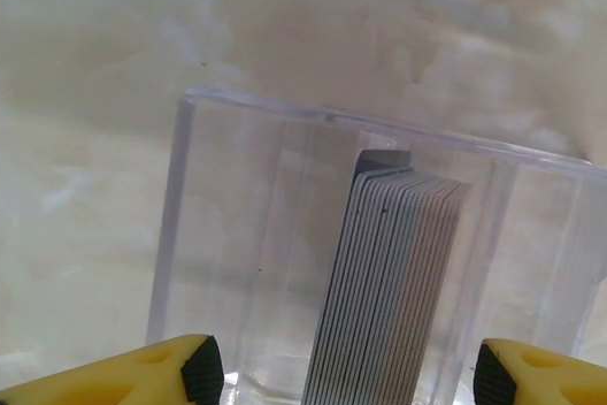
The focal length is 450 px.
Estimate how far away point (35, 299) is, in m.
0.149
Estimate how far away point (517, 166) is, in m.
0.149
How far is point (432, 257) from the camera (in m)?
0.088
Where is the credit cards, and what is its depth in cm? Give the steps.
Position in the image: (385, 306)
Endpoints: (325, 304), (429, 330)
Span in the image = sqrt((429 - 325)^2 + (330 - 304)^2) = 107 px
True span ≈ 2.2 cm
Distance from the camera = focal length * true span / span in the image = 450 * 2.2 / 107 = 9.3 cm
